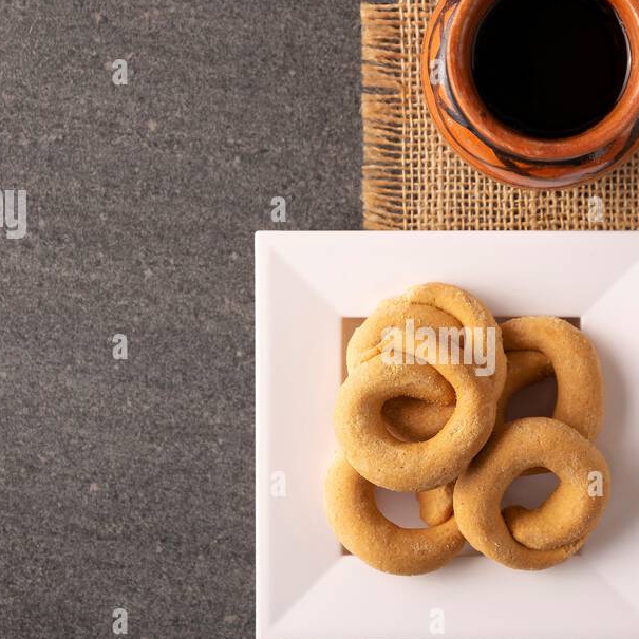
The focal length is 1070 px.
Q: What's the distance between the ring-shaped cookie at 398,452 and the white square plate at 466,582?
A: 2.7 inches.
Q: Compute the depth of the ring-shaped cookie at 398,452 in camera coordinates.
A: 16.3 inches.
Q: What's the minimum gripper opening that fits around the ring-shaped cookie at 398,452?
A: 2.5 inches.
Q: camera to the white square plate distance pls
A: 17.4 inches.
